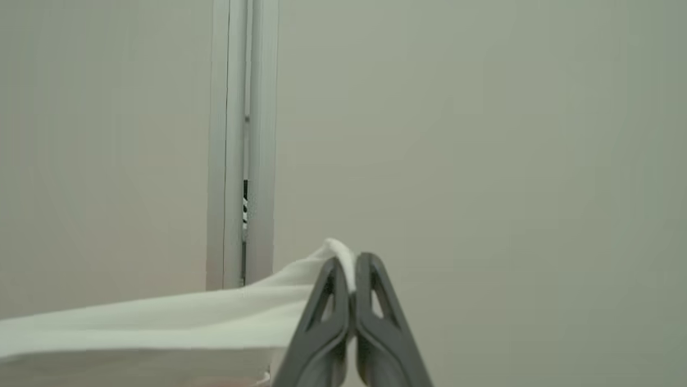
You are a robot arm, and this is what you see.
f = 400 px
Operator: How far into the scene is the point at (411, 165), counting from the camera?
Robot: Maybe 17.6 inches.
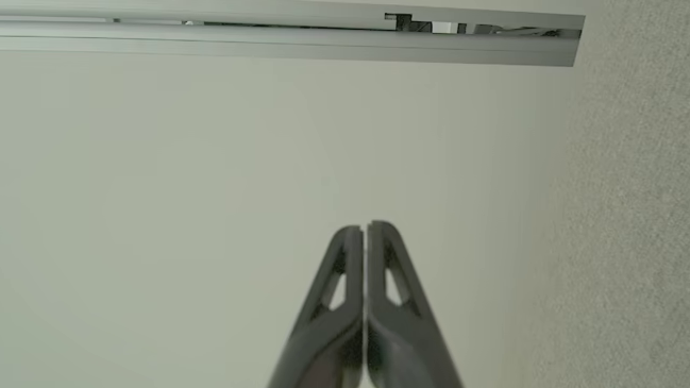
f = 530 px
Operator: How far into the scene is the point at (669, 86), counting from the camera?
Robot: Maybe 9.3 inches.
